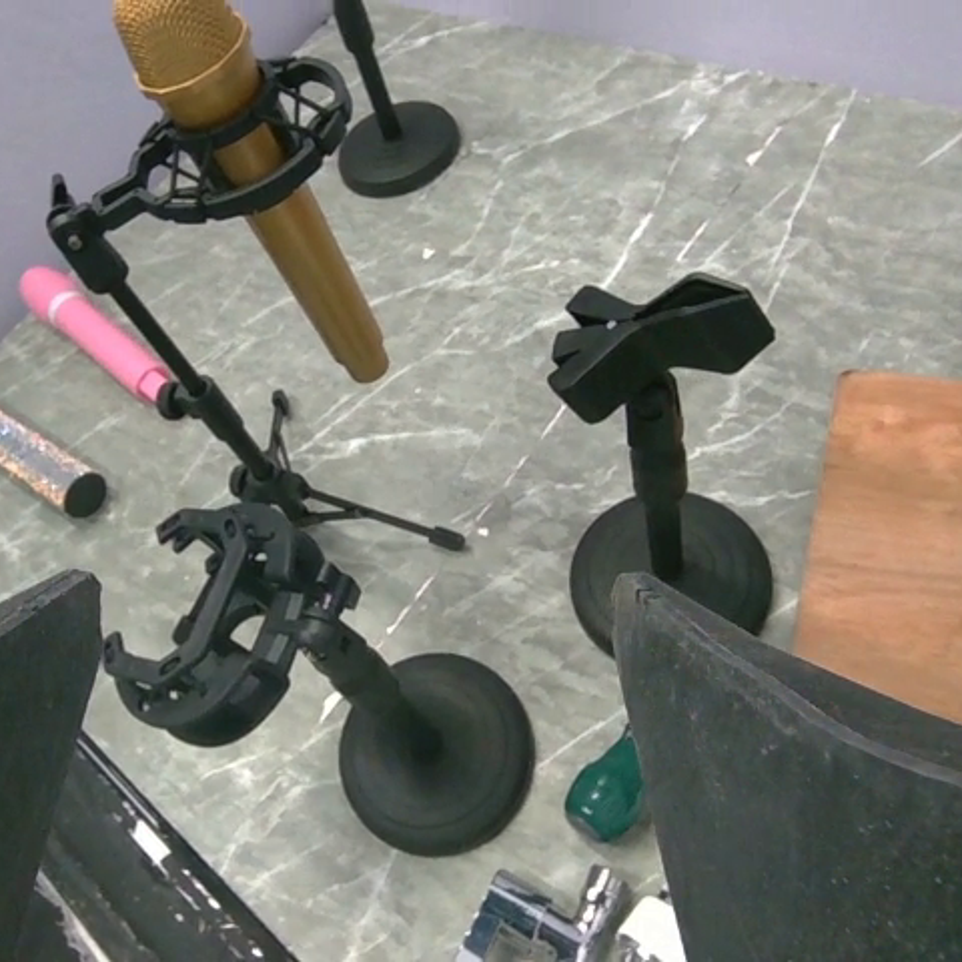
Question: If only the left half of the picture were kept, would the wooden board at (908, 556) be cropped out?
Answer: yes

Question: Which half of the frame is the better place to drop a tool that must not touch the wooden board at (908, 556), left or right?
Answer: left

